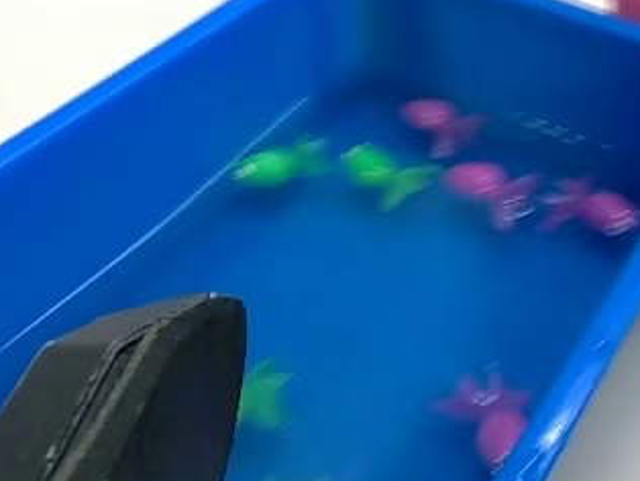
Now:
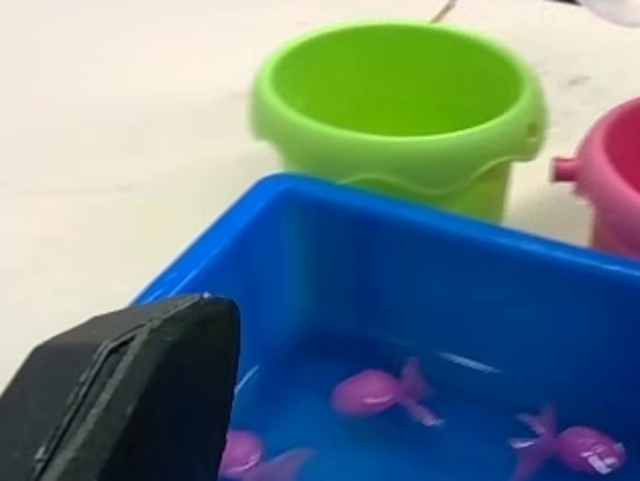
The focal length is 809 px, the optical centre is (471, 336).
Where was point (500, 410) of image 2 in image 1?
[512, 147]
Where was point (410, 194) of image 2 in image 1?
out of view
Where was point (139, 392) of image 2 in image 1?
on the gripper
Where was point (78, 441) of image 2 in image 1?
on the gripper
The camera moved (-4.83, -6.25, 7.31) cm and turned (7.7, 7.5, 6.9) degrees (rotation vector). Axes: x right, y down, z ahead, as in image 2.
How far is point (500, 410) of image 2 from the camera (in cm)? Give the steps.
Same point in image 1: (512, 147)
Lens distortion: small
With the camera's turn undone = (512, 147) rotated by (-7.7, -7.5, -6.9) degrees = (390, 261)
Shift in y = 261 - 410 = -149 px
Pixels from centre = 261 - 336 = -75 px
Depth = (focal length · move down - pixels from centre · move ahead) / shift = (809 · (-6.25) - (-75) · 7.31) / (-149) = (-5056.25 - (-548.25)) / (-149) = -4508 / (-149) = 30.3 cm
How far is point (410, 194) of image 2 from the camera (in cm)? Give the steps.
Same point in image 1: out of view, so can't triangulate
Estimated depth ≈ 30.4 cm
